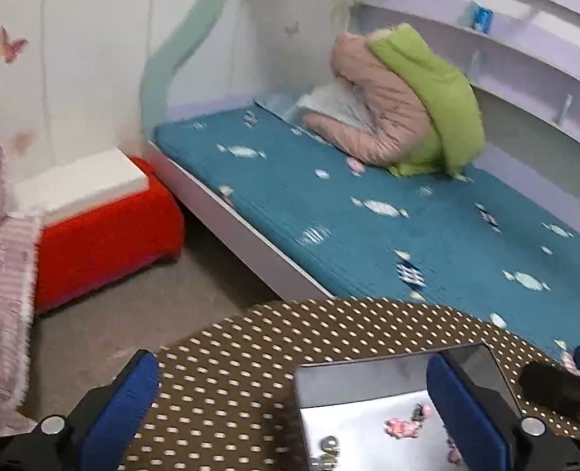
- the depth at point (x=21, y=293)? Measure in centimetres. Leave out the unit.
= 72.9
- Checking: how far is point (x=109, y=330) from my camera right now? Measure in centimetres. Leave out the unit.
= 99.8
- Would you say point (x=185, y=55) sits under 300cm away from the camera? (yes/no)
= Yes
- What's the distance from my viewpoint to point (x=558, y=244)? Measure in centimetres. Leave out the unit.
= 104.1
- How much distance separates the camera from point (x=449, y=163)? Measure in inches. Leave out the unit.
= 46.9
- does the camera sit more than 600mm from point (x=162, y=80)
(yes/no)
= Yes
